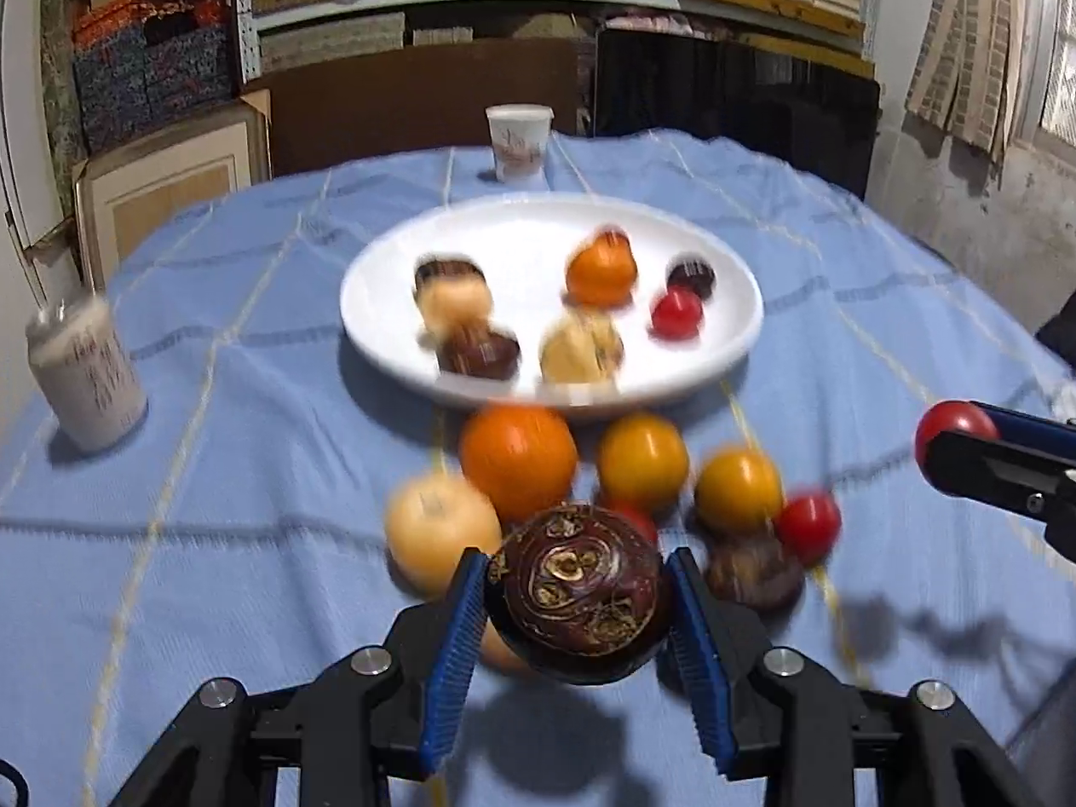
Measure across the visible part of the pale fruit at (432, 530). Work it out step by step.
Real size ≈ 4.1 cm
Opposite edges: (394, 561), (481, 492)
Size in the image = sqrt((481 - 394)^2 + (561 - 492)^2) = 111 px
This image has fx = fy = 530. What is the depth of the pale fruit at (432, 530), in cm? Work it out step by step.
Distance = focal length * real size / size in the image = 530 * 4.1 / 111 = 19.6 cm
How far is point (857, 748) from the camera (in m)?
0.060
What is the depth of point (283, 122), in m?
1.013
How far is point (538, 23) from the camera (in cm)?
110.9
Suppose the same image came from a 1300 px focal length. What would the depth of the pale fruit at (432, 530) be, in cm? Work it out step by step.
Distance = focal length * real size / size in the image = 1300 * 4.1 / 111 = 48.0 cm
